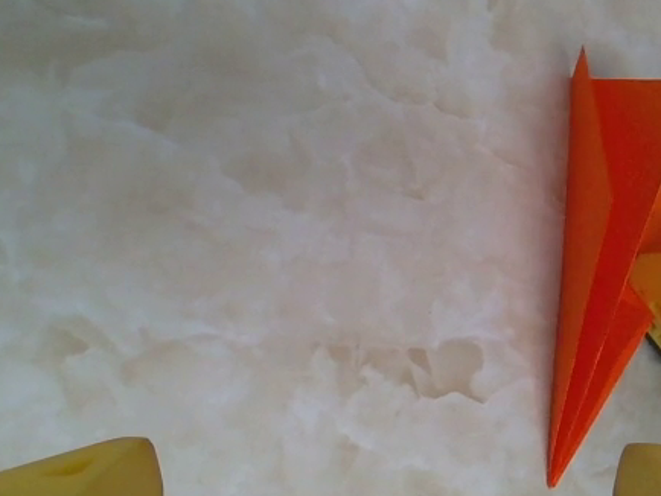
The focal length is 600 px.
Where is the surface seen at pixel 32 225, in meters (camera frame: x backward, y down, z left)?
(-0.198, -0.007, 0.094)

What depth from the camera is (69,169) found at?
8.03 inches

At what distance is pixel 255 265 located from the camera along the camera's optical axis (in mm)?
226

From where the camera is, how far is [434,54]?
0.892 ft

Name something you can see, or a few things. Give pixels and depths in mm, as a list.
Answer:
- plane (606, 248): 255 mm

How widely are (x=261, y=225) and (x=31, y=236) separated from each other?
76 mm

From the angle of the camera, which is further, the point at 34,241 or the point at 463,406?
the point at 463,406

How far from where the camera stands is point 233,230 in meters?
0.225

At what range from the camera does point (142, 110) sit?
216mm

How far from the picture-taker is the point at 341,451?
0.233 m

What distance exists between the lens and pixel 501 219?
0.914 ft

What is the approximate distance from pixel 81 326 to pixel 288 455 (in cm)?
8.6

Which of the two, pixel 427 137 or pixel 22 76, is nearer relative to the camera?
pixel 22 76

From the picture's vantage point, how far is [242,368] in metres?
0.220

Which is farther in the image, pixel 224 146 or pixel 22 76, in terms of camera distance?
pixel 224 146

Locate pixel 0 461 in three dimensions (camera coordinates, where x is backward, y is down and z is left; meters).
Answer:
(-0.187, 0.064, 0.099)

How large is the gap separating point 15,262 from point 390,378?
141mm
